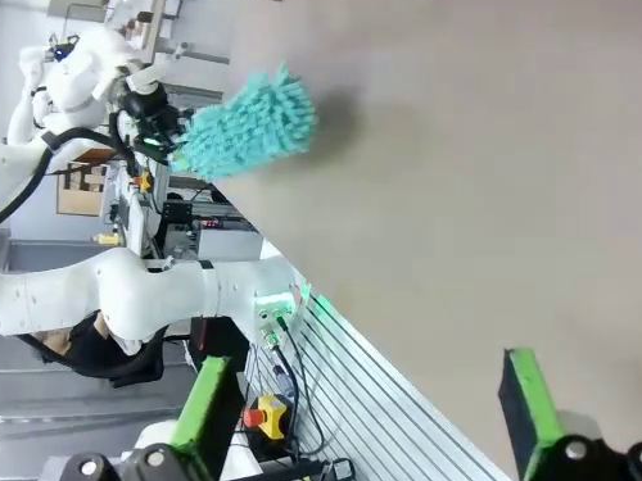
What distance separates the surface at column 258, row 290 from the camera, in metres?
around 0.921 metres

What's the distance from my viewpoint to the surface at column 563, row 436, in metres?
around 0.090 metres

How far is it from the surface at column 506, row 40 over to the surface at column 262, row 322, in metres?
around 0.720 metres

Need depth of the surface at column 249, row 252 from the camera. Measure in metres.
around 2.601 metres

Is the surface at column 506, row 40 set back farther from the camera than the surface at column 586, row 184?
yes

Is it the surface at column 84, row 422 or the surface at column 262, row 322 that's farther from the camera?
the surface at column 84, row 422

